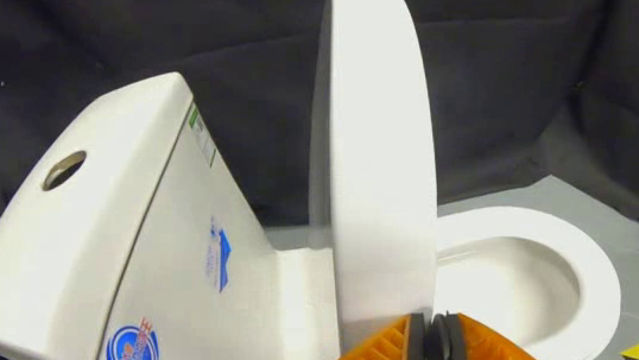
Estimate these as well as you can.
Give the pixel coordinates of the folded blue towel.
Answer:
Not in frame.
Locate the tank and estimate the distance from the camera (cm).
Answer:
(122,242), 24 cm
